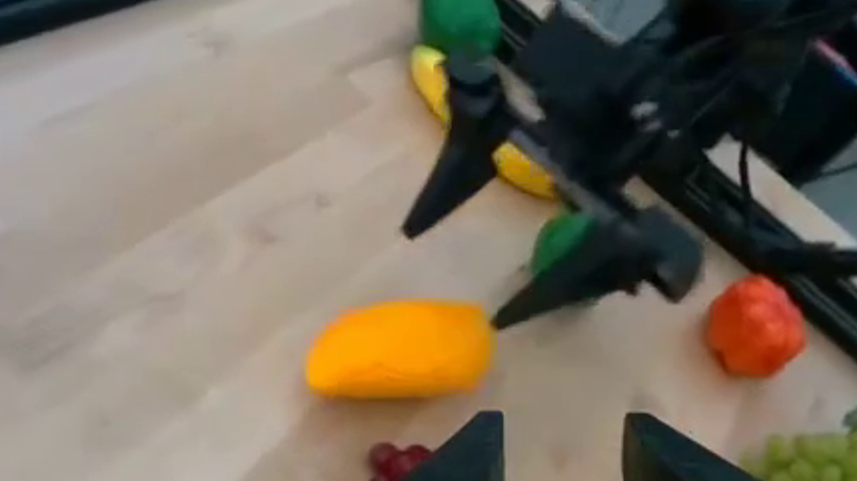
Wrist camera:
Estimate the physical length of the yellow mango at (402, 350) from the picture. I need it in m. 0.104m
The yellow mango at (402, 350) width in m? 0.054m
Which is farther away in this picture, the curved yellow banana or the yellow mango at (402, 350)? the curved yellow banana
